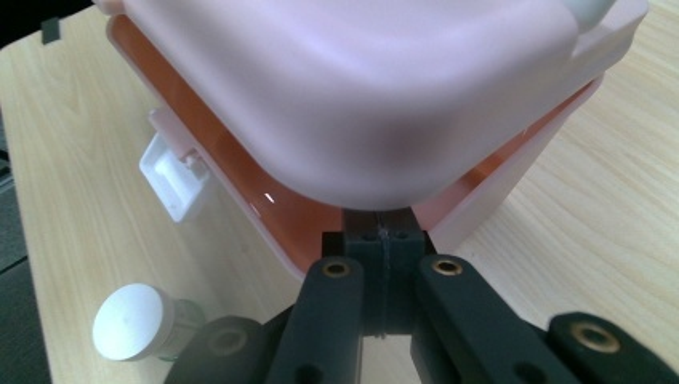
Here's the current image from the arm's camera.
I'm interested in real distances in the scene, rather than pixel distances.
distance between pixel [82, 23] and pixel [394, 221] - 51.1 centimeters
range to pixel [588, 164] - 25.7 centimeters
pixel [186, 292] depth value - 24.9 centimeters
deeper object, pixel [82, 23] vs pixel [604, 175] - Pixel [82, 23]
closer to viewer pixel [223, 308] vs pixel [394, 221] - Pixel [394, 221]
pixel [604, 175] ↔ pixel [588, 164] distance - 1.3 centimeters
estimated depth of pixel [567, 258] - 22.9 centimeters
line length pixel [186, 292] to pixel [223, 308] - 3.2 centimeters
